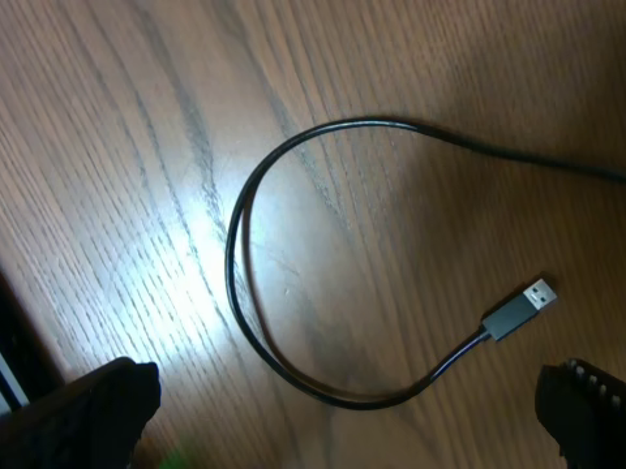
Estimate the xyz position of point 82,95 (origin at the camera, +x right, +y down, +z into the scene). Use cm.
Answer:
(-12.4, -7.5, 23.9)

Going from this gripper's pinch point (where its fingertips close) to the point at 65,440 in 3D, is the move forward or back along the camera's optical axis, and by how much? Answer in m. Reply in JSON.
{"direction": "back", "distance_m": 0.019}

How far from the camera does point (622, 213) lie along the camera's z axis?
0.21 meters

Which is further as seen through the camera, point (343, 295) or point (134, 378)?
point (343, 295)

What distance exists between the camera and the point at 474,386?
238 millimetres

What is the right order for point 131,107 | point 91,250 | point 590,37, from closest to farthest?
point 590,37 < point 131,107 < point 91,250

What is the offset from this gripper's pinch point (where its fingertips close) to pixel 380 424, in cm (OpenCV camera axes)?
(3.3, 8.0, 15.6)

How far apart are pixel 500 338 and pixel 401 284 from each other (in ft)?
0.20

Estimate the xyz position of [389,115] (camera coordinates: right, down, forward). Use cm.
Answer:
(4.0, -6.1, 21.6)

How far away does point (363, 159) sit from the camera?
22.2 centimetres

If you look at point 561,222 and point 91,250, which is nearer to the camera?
point 561,222

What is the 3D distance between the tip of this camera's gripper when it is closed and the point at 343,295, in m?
0.14

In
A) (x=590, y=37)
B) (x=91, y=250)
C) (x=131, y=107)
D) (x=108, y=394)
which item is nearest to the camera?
(x=108, y=394)

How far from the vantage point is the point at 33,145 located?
0.818ft

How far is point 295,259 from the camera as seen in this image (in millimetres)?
239

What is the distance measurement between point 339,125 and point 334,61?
0.104 ft

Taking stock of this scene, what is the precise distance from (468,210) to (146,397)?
17.5cm

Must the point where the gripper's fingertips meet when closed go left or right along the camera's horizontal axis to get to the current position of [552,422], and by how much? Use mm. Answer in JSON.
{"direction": "right", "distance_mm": 49}

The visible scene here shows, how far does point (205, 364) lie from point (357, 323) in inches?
3.79

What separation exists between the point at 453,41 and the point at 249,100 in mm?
108

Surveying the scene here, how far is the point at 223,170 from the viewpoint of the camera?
235 mm

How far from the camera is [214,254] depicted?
246 millimetres

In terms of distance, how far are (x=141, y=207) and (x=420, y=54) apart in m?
0.17

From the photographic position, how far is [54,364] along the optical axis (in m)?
0.28

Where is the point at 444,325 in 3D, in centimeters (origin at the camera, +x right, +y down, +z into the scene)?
(7.4, 5.1, 23.3)

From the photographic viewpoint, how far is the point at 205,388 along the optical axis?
0.867 feet

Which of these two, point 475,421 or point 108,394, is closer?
point 108,394
